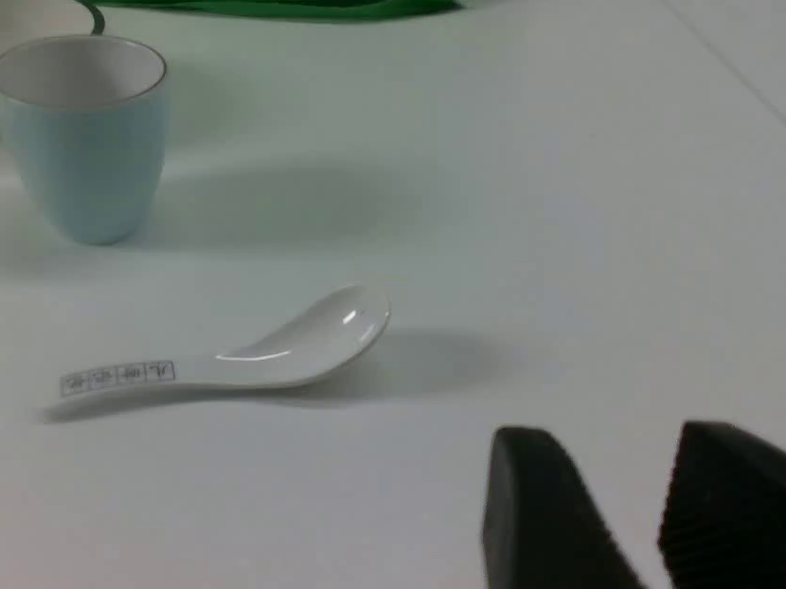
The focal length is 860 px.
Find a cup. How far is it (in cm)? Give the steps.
Location: (78, 83)
Edge pixels: (78, 35), (78, 240)
Size in pixels = 240 - 35 = 205 px
Physical size ≈ 9.1 cm
Depth = focal length * physical size / size in pixels = 860 * 9.1 / 205 = 38.2 cm
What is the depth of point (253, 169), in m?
0.45
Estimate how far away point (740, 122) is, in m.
0.51
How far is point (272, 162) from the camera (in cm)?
45.2
